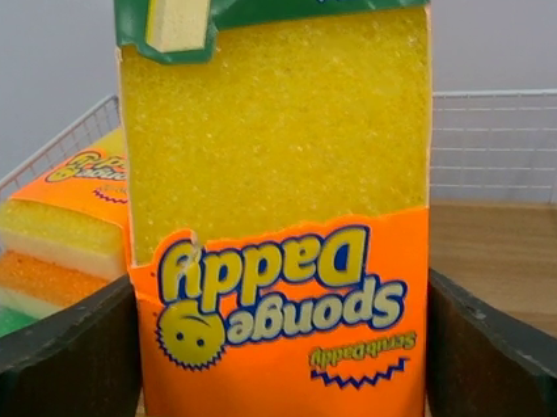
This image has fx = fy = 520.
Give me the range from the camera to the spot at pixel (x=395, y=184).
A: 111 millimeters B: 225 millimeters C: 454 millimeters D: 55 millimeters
A
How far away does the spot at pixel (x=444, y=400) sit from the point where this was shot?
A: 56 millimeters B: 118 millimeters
B
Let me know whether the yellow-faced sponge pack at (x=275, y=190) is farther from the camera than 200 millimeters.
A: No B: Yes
A
